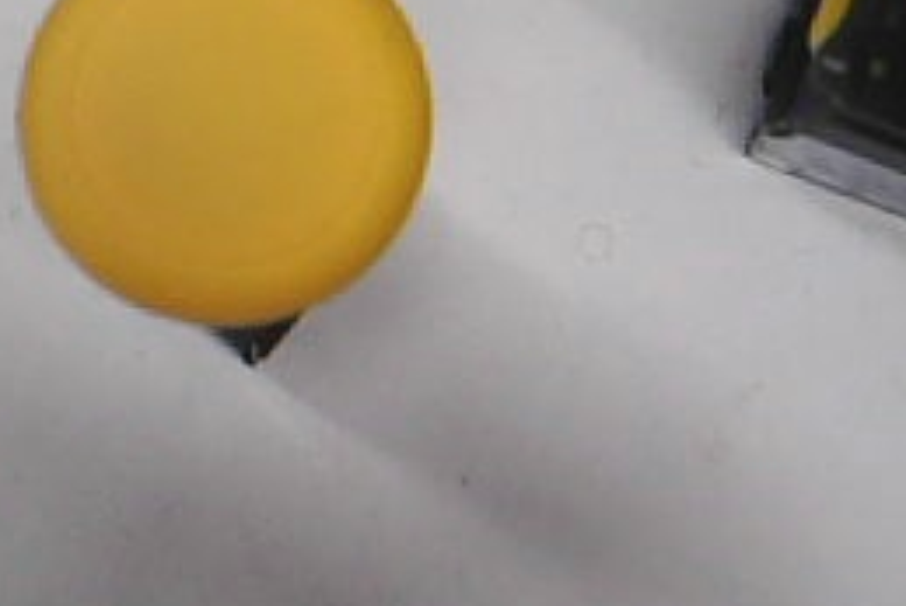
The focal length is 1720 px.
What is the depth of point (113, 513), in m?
0.223
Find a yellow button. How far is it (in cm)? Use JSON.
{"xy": [225, 103], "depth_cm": 15.9}
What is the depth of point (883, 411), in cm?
24.1
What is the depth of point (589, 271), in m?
0.238
